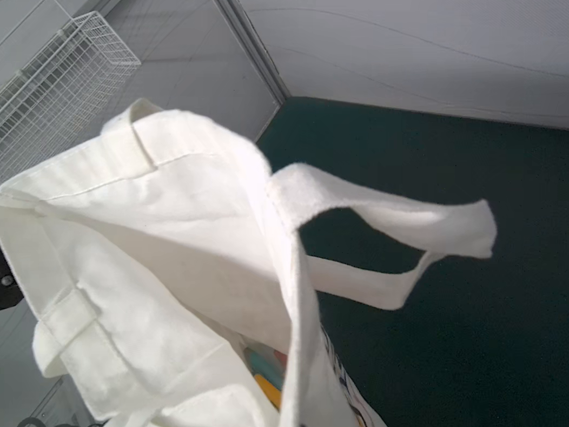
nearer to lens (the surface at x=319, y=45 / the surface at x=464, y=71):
surface at x=464, y=71
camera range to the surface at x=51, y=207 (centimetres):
18.9
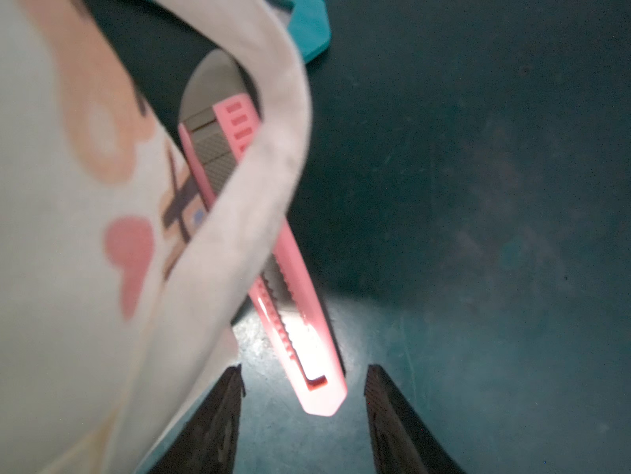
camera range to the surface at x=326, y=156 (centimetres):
12.4
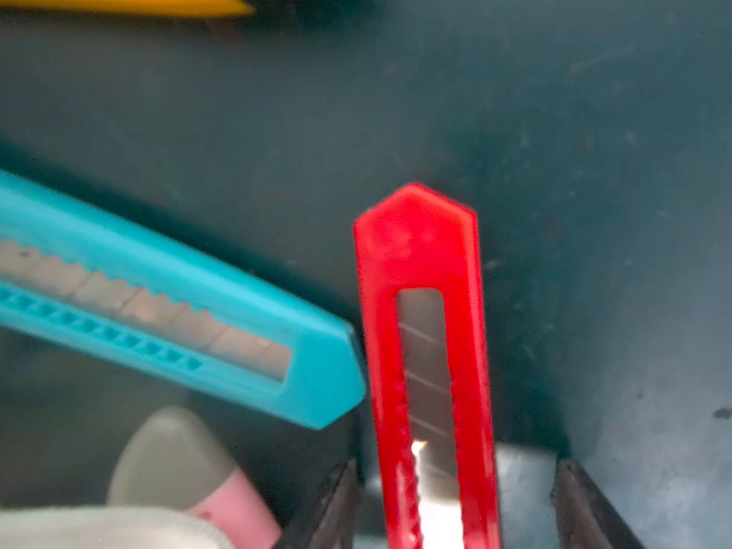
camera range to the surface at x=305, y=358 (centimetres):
8.6
